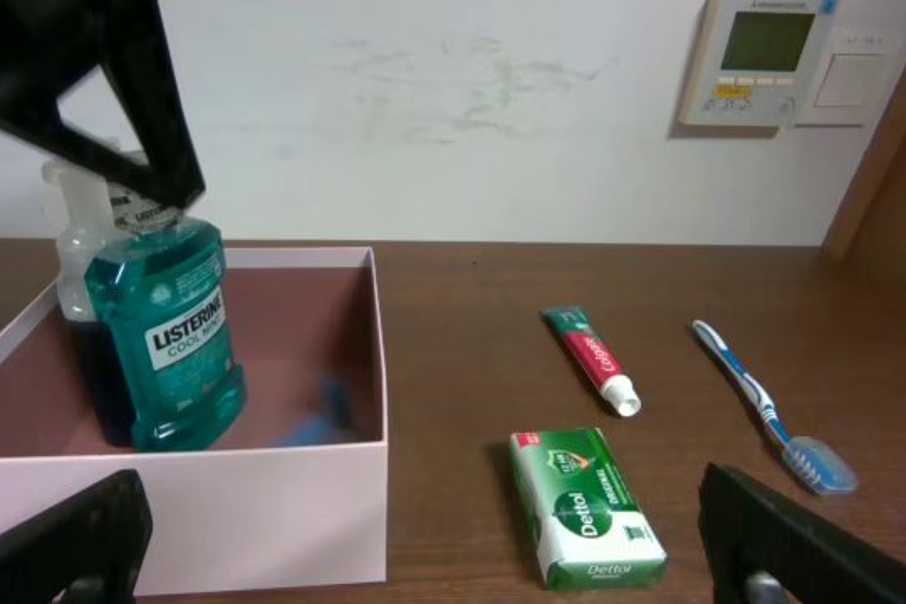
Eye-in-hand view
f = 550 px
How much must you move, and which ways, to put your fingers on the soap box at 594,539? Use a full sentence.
Seen from the gripper's frame, the fingertips reach the soap box at 594,539 by moving 87 mm to the right, 137 mm down and 114 mm forward.
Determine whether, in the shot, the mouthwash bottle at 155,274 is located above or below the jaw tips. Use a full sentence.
In the shot, the mouthwash bottle at 155,274 is above the jaw tips.
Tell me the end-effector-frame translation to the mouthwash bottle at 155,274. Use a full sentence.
The fingertips will meet the mouthwash bottle at 155,274 after a gripper-frame move of 124 mm to the left, 26 mm down and 171 mm forward.
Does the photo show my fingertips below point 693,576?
No.
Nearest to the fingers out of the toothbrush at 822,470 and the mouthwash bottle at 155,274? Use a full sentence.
Between the toothbrush at 822,470 and the mouthwash bottle at 155,274, my fingertips are closest to the mouthwash bottle.
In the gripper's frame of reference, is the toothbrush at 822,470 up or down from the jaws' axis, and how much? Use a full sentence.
In the gripper's own frame, the vertical correction needed to align with the toothbrush at 822,470 is 153 mm down.
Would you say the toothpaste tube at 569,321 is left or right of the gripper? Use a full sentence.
To center on the toothpaste tube at 569,321, the arm must translate right.
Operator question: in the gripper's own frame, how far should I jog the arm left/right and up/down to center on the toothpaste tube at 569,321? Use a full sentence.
The sideways and vertical offset from the gripper's axis to the toothpaste tube at 569,321 is 132 mm to the right and 136 mm down.
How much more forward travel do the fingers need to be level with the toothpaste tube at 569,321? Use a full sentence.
Along where the gripper points, the separation between its tips and the toothpaste tube at 569,321 is 339 mm.
